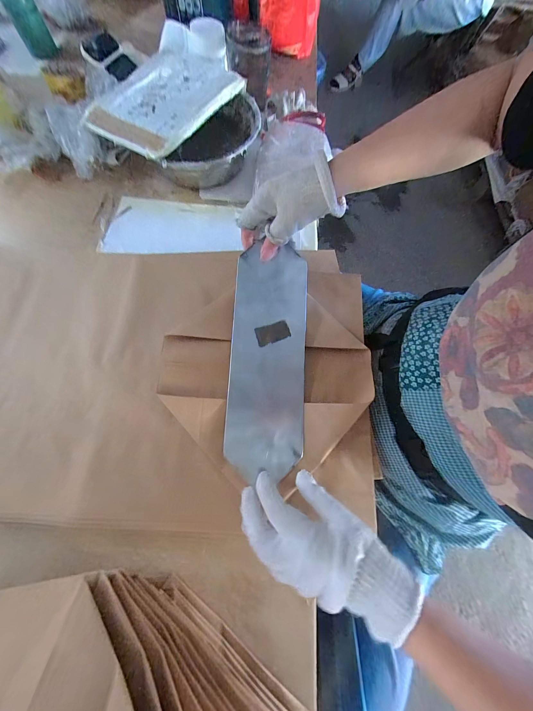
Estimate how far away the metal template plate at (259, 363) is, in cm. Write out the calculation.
Endpoints: (256, 242), (252, 484)
True span ≈ 32.2 cm
Apparent span = sqrt((256 - 252)^2 + (484 - 242)^2) = 242 px
Focal length ≈ 260 px
Distance = focal length * true span / apparent span = 260 * 32.2 / 242 = 34.6 cm
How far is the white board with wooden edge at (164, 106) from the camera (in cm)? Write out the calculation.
Endpoints: (116, 144), (213, 60)
True span ≈ 22.7 cm
Apparent span = sqrt((213 - 116)^2 + (144 - 60)^2) = 128 px
Distance = focal length * true span / apparent span = 260 * 22.7 / 128 = 46.1 cm
